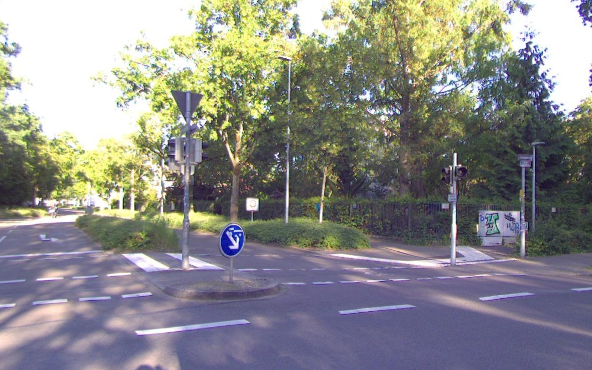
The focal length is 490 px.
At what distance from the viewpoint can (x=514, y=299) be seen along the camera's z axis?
8.64 metres

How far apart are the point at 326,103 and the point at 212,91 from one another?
652 centimetres

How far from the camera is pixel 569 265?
47.2 feet

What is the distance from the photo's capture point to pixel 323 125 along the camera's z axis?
20.0m

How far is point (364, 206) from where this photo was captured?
25282 millimetres

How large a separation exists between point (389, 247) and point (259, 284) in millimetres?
10958

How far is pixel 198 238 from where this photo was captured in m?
22.4

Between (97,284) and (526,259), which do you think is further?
(526,259)

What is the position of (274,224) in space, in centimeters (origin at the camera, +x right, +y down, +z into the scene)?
(-98, 176, 2279)

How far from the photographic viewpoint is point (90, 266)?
1237 cm

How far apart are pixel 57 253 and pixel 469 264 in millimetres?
12473

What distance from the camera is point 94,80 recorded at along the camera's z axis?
27230mm

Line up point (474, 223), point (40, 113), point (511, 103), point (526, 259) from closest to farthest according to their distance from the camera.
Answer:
1. point (526, 259)
2. point (474, 223)
3. point (511, 103)
4. point (40, 113)

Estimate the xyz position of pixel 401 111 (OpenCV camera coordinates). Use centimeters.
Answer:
(558, -370, 2577)

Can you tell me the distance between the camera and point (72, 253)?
49.5ft

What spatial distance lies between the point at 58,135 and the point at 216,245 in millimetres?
68144

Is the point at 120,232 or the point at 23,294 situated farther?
the point at 120,232

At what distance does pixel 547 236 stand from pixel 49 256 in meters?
16.5

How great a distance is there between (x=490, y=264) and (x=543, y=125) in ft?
49.0

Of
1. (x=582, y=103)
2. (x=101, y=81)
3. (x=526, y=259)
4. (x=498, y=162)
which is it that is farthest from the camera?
(x=582, y=103)

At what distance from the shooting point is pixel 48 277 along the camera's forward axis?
1074cm

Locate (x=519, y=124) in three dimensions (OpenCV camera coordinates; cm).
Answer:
(1268, -330, 2720)
